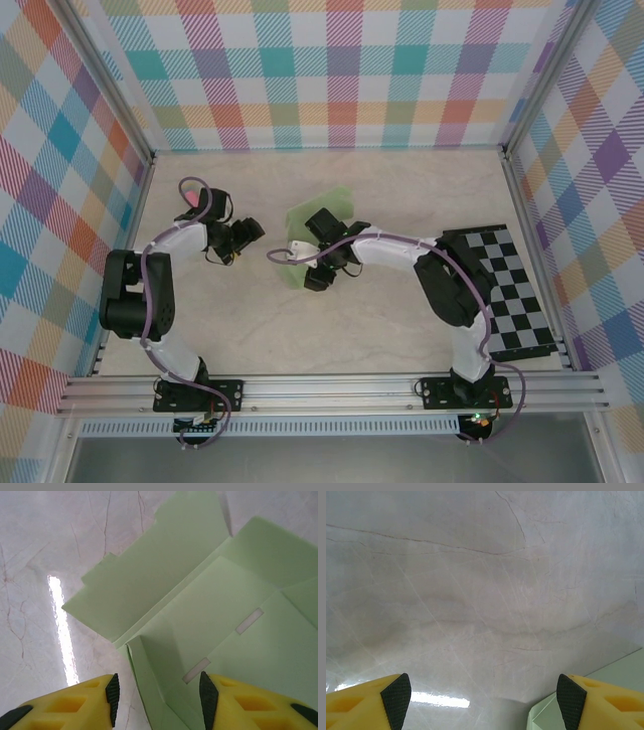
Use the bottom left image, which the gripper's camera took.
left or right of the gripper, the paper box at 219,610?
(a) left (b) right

(b)

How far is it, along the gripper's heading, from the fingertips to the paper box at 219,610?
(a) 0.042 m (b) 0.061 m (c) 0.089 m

(a)

